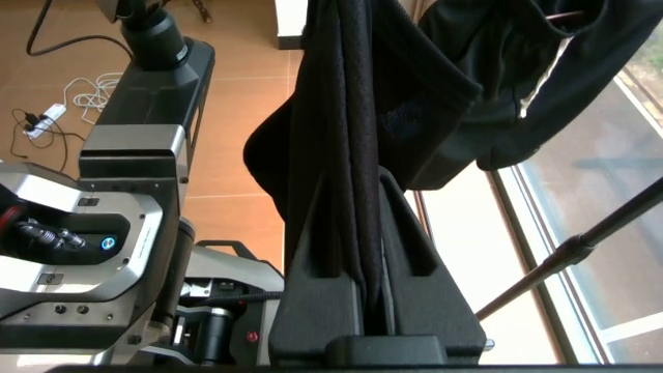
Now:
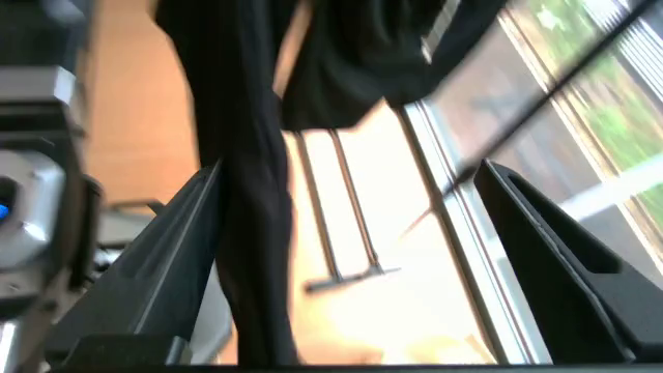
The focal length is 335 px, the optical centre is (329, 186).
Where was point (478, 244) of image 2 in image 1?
[586, 330]
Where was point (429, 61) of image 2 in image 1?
[526, 120]
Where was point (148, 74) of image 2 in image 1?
[247, 126]
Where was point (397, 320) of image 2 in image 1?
out of view
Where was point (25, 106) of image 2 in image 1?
[145, 155]
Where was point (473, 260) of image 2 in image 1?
[581, 350]
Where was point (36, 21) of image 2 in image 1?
[166, 86]
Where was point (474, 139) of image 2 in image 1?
[580, 204]
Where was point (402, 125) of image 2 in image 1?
[491, 184]
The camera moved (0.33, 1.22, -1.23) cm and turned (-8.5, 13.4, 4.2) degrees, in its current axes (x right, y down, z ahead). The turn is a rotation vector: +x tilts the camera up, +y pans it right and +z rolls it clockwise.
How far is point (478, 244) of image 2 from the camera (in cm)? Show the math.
Same point in image 1: (586, 330)
Lens distortion: small
Corrected for the turn = (586, 330) rotated by (8.5, -13.4, -4.2) degrees = (477, 247)
Disparity in y = 247 − 244 = 3 px, too small to triangulate
Estimated depth ≈ 135.3 cm
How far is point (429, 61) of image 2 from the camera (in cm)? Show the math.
Same point in image 1: (526, 120)
Lens distortion: small
Corrected for the turn = (526, 120) rotated by (8.5, -13.4, -4.2) degrees = (431, 65)
Disparity in y = 65 − 61 = 4 px, too small to triangulate
Estimated depth ≈ 71.1 cm
